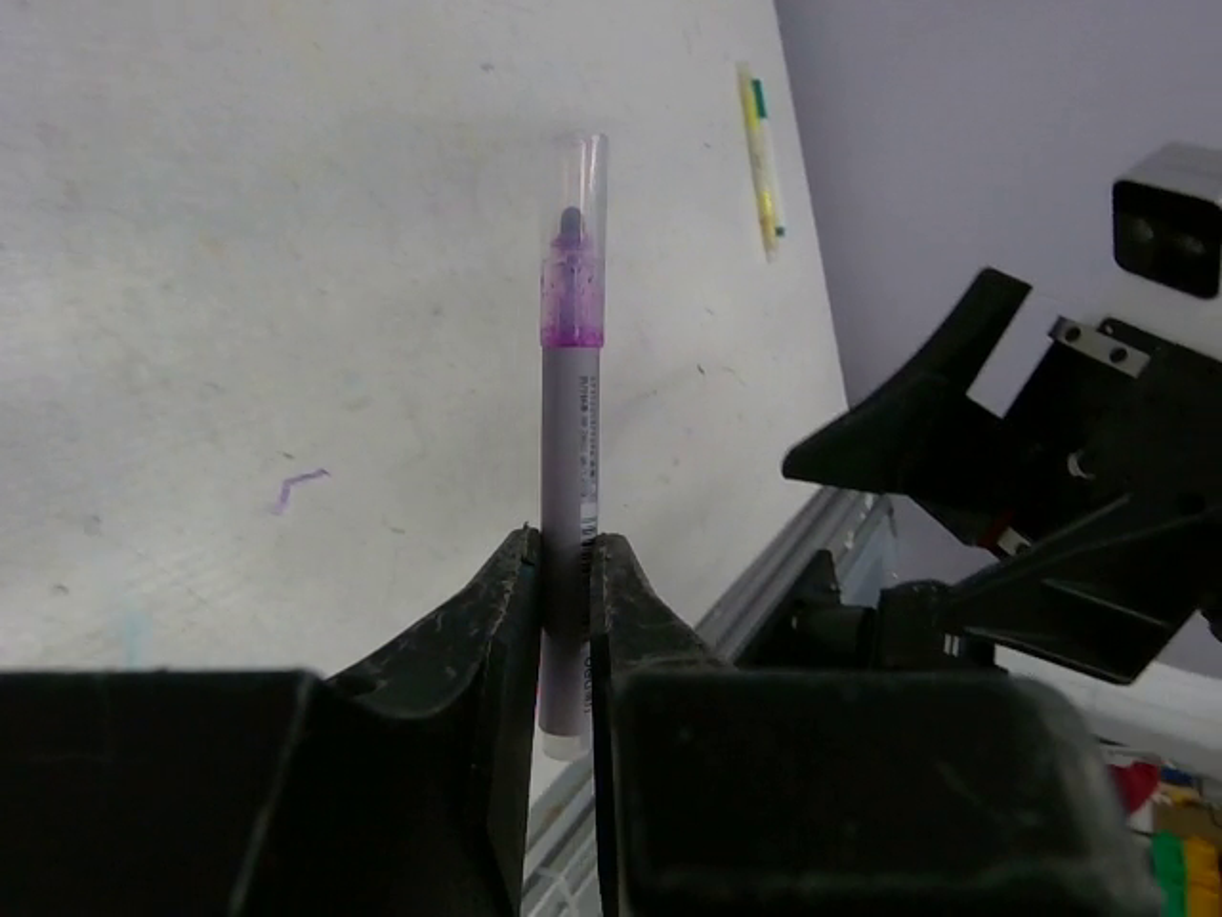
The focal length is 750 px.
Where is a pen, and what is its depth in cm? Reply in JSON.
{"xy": [569, 440], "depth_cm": 13.8}
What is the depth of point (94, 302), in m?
0.221
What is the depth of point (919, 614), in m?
0.514
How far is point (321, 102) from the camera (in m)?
0.286
